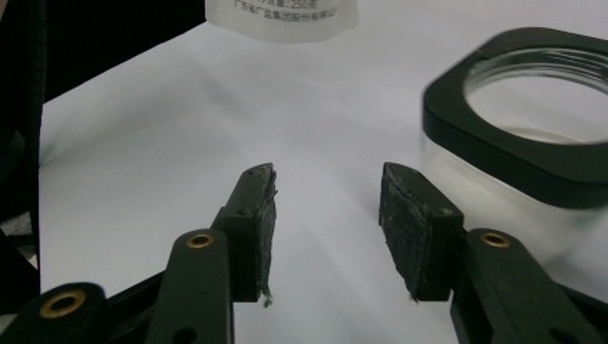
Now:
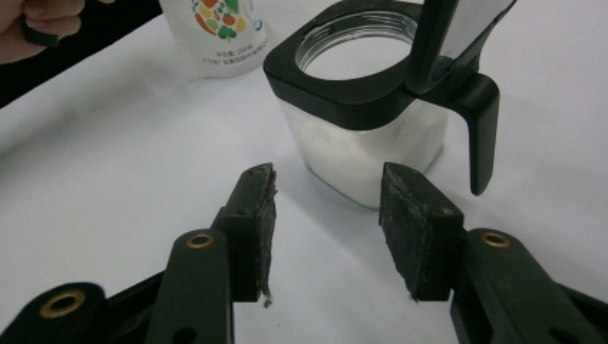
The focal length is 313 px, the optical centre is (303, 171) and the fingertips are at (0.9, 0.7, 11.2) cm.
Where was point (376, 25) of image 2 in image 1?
[562, 64]
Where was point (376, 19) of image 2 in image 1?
[563, 58]
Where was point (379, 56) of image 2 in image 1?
[551, 101]
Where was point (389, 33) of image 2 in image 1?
[579, 77]
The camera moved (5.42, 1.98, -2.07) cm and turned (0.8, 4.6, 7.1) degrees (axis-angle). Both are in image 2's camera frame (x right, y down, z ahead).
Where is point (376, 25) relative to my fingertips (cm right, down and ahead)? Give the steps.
Same point in image 1: (562, 64)
Lens distortion: small
Corrected for the turn = (562, 64) rotated by (-0.8, -4.6, -7.1) degrees = (508, 47)
Parallax in x = 508 − 376 = 132 px
Pixels from centre = 508 − 303 = 205 px
Depth = (focal length × move right − pixels from centre × move ahead) / parallax = (313 × 5.42 − 205 × (-2.07)) / 132 = (1696.46 − (-424.35)) / 132 = 2120.81 / 132 = 16.1 cm
Right of the camera = (x − centre x) × depth / focal length = (376 − 303) × 16.1 / 313 = 3.8 cm
Down from the camera = (y − centre y) × depth / focal length = (25 − 171) × 16.1 / 313 = -7.5 cm
From the fingertips = (right, down, depth) − fingertips = (3.8, -7.5, 16.1) − (0.9, 0.7, 11.2) = (2.9, -8.2, 4.9) cm
Between the fingers? no
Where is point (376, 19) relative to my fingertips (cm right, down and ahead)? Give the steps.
Same point in image 1: (563, 58)
Lens distortion: small
Corrected for the turn = (563, 58) rotated by (-0.8, -4.6, -7.1) degrees = (508, 42)
Parallax in x = 508 − 376 = 132 px
Pixels from centre = 508 − 303 = 205 px
Depth = (focal length × move right − pixels from centre × move ahead) / parallax = (313 × 5.42 − 205 × (-2.07)) / 132 = (1696.46 − (-424.35)) / 132 = 2120.81 / 132 = 16.1 cm
Right of the camera = (x − centre x) × depth / focal length = (376 − 303) × 16.1 / 313 = 3.8 cm
Down from the camera = (y − centre y) × depth / focal length = (19 − 171) × 16.1 / 313 = -7.8 cm
From the fingertips = (right, down, depth) − fingertips = (3.8, -7.8, 16.1) − (0.9, 0.7, 11.2) = (2.9, -8.5, 4.9) cm
Between the fingers? no
